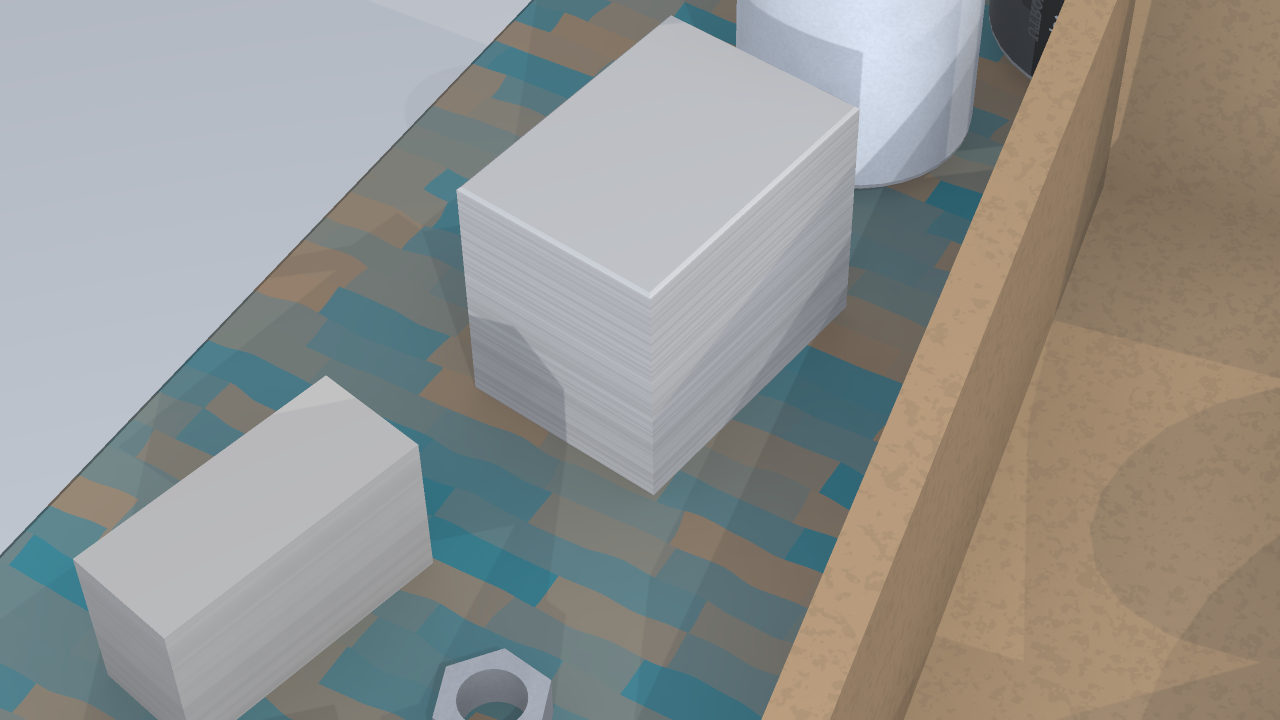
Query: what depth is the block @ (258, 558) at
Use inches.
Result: 17 inches
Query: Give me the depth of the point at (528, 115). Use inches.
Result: 22 inches
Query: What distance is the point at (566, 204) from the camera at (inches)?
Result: 18 inches
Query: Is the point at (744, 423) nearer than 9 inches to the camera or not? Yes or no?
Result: no
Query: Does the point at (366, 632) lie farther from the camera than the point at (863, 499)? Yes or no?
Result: yes
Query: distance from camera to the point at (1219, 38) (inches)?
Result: 19 inches
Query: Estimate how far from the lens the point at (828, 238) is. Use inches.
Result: 19 inches
